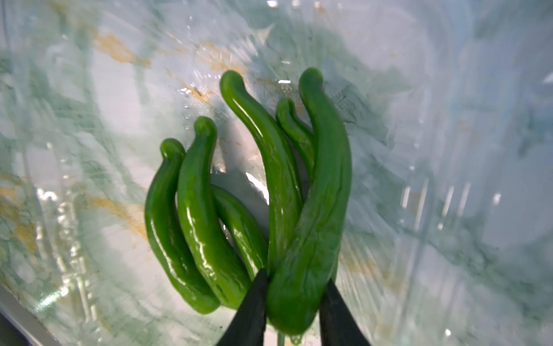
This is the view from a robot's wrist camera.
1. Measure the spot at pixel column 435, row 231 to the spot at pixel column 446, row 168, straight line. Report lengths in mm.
34 millimeters
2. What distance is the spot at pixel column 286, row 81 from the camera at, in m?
0.104 meters
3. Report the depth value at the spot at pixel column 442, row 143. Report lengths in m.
0.099 meters
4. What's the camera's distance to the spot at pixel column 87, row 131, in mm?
127 millimeters
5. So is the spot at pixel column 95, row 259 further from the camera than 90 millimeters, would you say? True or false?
True
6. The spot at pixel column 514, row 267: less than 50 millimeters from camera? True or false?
False
